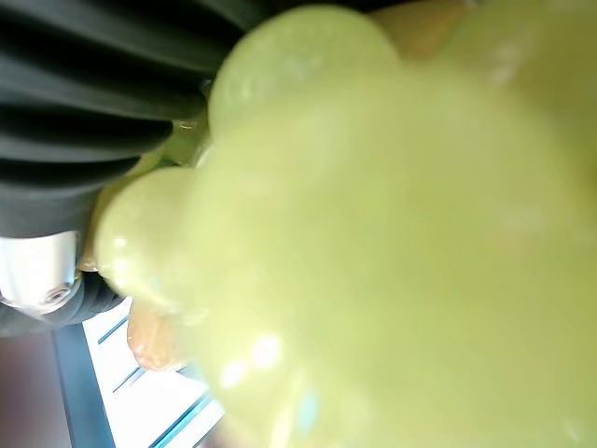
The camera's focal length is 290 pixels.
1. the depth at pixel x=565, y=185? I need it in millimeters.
36 mm.
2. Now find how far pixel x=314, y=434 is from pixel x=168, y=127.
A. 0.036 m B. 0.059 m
B.
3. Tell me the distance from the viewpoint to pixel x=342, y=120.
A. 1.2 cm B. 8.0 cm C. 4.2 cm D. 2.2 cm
C.
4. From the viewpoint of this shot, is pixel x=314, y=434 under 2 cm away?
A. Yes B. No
B.
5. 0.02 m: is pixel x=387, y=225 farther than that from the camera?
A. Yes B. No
A.
